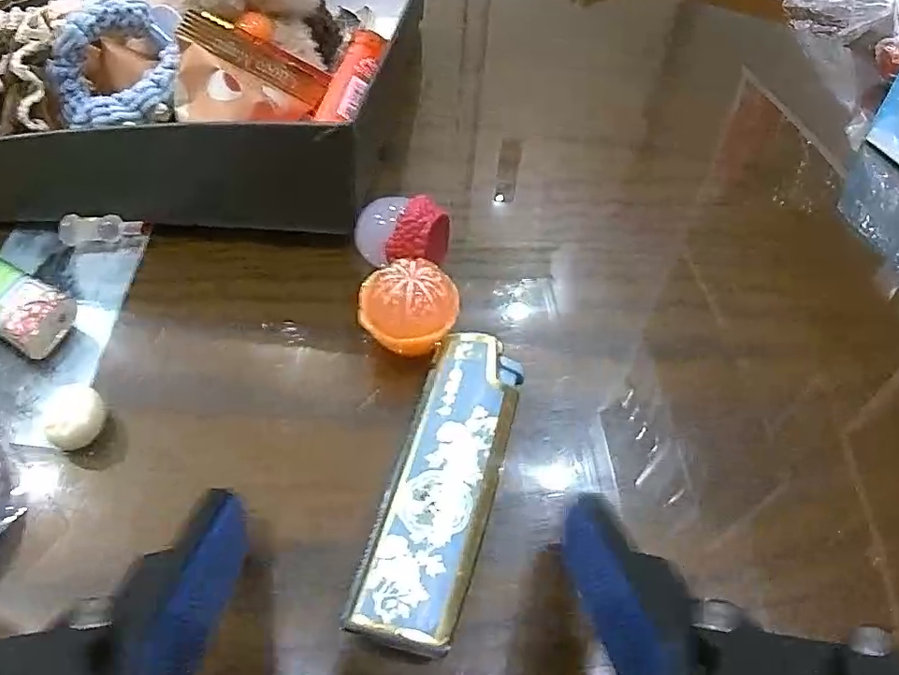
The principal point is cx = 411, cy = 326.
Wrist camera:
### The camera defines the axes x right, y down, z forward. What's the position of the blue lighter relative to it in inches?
(0.3, 1.3, 4.7)

